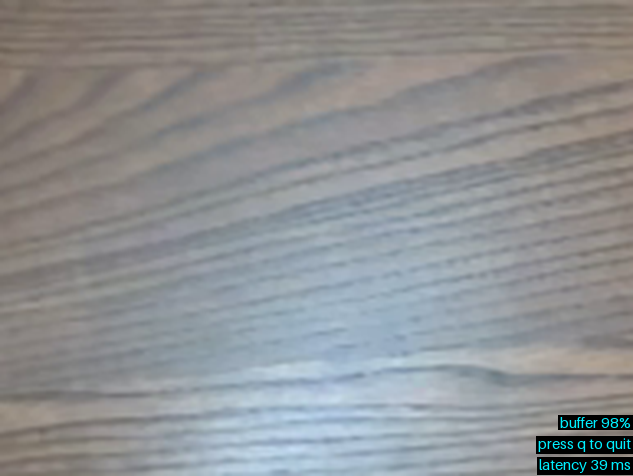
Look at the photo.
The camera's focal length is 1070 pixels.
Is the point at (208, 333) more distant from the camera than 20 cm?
yes

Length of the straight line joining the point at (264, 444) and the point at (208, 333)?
about 4.6 cm

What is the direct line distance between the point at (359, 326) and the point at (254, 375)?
about 4.5 cm

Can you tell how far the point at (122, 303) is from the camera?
about 39.6 cm

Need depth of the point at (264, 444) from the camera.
about 39.0 cm

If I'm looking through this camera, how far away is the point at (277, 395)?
about 39.5 cm

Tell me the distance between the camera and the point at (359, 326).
about 40.7 cm

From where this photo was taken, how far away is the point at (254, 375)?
about 39.6 cm

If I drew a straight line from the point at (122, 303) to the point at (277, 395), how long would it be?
about 6.6 cm

